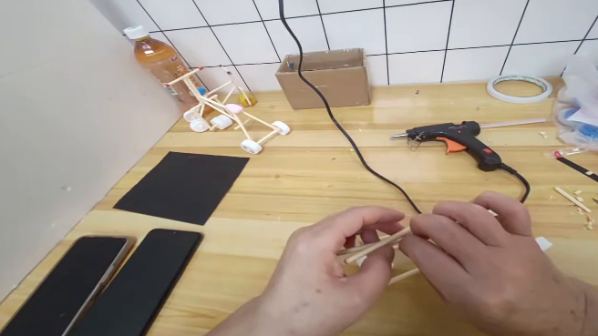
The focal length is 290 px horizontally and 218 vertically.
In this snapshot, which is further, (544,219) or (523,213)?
(544,219)

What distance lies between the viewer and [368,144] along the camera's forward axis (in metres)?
0.412

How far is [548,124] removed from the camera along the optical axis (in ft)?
1.168

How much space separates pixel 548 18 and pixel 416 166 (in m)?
0.346

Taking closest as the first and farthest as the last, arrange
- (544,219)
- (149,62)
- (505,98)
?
(544,219) → (505,98) → (149,62)

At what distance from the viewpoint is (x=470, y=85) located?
0.459m

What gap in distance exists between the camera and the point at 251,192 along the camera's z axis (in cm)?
41.9

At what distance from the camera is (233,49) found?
1.645ft

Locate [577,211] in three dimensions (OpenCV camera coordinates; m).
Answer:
(0.294, 0.062, 0.278)

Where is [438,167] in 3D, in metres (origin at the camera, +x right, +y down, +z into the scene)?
(0.185, -0.002, 0.361)

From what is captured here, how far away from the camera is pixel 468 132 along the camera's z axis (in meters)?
0.361

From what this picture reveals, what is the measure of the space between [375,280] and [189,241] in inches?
10.21

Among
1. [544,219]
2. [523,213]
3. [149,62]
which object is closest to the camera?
[523,213]

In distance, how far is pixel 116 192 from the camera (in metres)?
0.492

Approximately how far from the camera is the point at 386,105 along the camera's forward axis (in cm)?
47.1

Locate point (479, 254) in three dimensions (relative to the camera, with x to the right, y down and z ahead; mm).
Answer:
(104, 65, 163)

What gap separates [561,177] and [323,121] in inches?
13.49

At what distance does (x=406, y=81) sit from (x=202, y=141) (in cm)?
41.3

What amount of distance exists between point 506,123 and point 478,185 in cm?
15.3

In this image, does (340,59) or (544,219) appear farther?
(340,59)

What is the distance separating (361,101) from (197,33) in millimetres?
333

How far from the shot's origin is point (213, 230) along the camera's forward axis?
393 millimetres

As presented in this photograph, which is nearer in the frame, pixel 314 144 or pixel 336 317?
pixel 336 317
